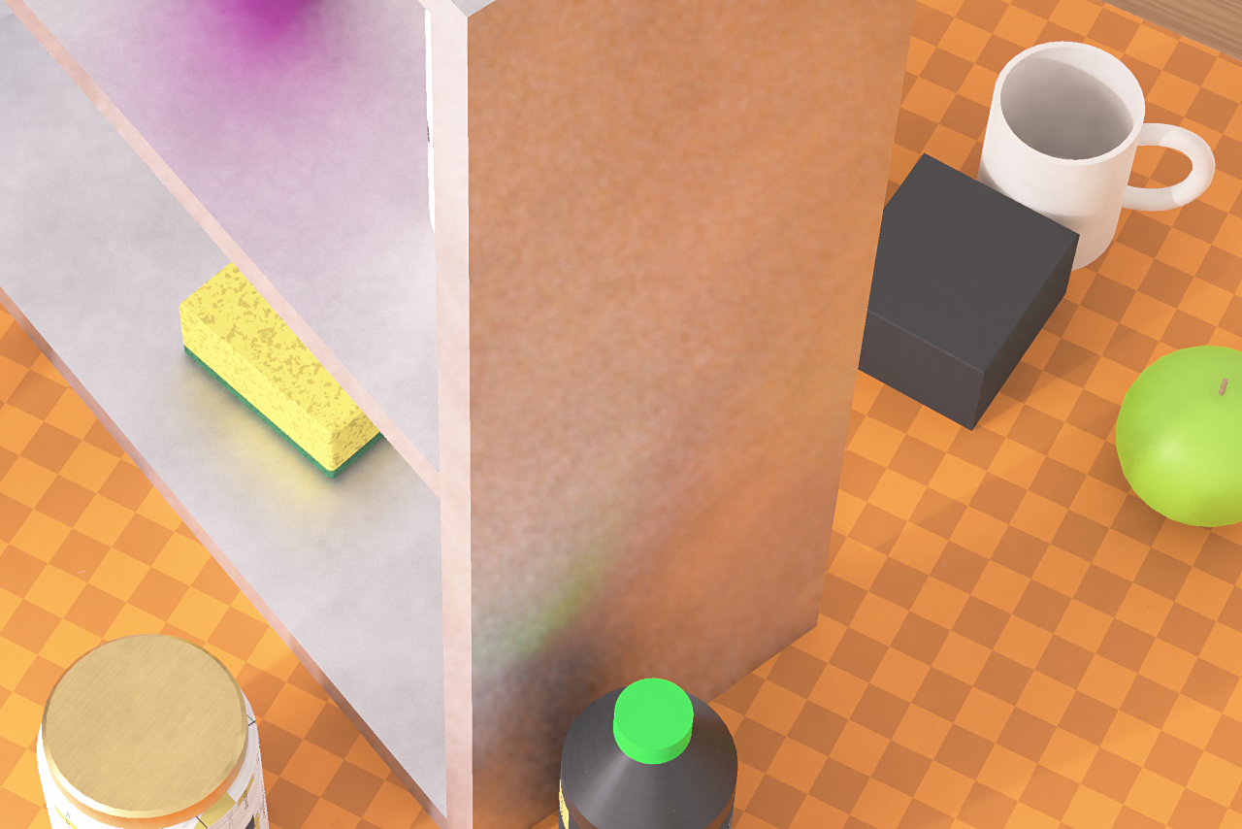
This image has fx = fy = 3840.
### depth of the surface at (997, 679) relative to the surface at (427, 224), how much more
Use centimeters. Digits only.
25

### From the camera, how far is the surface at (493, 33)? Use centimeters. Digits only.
109

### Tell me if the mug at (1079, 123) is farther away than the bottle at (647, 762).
yes

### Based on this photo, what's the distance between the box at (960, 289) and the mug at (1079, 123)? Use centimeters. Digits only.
12

